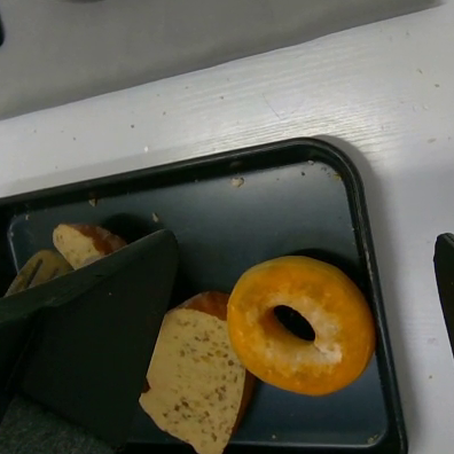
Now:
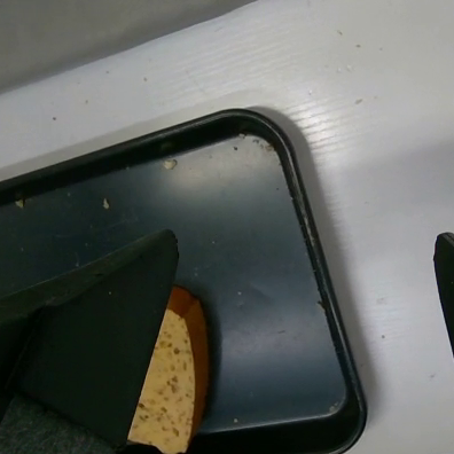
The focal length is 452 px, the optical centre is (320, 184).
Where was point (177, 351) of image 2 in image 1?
[231, 363]
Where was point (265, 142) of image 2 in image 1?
[333, 171]
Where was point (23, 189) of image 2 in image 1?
[96, 190]
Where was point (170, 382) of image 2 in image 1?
[218, 390]
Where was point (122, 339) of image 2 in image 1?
on the gripper
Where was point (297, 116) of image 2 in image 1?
[367, 148]
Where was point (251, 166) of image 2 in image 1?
[316, 193]
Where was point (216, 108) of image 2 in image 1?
[288, 134]
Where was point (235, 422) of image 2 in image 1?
[273, 438]
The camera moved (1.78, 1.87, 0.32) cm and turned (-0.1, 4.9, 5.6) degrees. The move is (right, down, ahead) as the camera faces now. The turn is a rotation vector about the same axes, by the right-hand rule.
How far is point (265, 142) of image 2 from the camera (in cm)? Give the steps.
Match in image 1: (333, 171)
Lens distortion: small
With the camera's turn undone = (333, 171) rotated by (0.1, -4.9, -5.6) degrees = (293, 171)
Parallax in y = 171 - 142 = 29 px
Pixels from centre = 171 - 184 = -13 px
Depth = (focal length * move down - pixels from centre * move ahead) / parallax = (452 * 1.87 - (-13) * 0.32) / 29 = (845.24 - (-4.16)) / 29 = 849.4 / 29 = 29.3 cm
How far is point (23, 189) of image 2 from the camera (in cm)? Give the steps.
Match in image 1: (96, 190)
Lens distortion: too large to triangulate
Depth ~ 32.8 cm
